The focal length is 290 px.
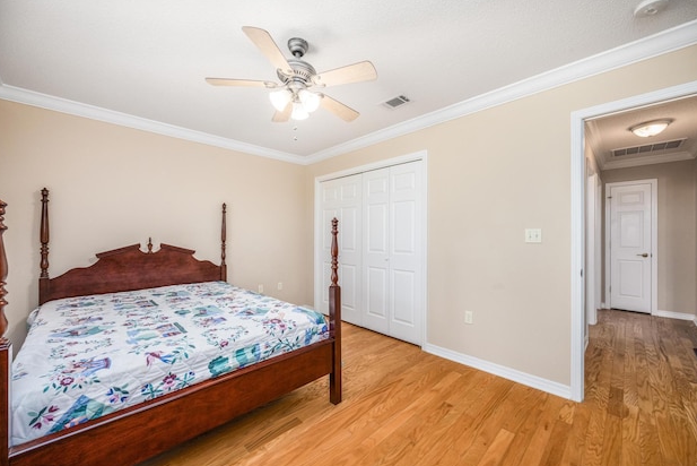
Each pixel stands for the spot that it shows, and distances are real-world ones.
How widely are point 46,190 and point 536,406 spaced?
4405 millimetres

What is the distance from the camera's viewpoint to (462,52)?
1.99 metres

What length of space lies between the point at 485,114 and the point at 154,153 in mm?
3476

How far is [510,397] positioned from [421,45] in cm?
260

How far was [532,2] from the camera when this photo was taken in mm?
1560

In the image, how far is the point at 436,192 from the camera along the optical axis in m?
3.01

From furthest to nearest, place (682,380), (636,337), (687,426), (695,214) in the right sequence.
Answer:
(695,214)
(636,337)
(682,380)
(687,426)

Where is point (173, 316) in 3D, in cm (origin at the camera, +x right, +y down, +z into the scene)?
(-127, 60, 213)

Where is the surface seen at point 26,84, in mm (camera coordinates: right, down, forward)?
(-2679, -1236, 2472)

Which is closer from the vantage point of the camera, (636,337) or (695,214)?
(636,337)

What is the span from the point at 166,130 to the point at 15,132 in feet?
3.84

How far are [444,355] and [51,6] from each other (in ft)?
12.5

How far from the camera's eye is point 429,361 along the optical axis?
2834 millimetres

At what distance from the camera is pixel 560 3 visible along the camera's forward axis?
5.13 feet

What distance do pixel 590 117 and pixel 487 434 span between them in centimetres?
230

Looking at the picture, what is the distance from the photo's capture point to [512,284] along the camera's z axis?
2.48 meters

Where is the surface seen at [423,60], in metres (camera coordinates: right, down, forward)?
(0.53, -1.23, 2.09)

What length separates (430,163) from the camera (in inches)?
120

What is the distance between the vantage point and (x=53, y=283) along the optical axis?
105 inches

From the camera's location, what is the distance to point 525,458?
161cm

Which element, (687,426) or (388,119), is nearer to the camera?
(687,426)

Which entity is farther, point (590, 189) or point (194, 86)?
point (590, 189)

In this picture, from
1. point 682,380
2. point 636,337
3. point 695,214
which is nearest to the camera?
point 682,380
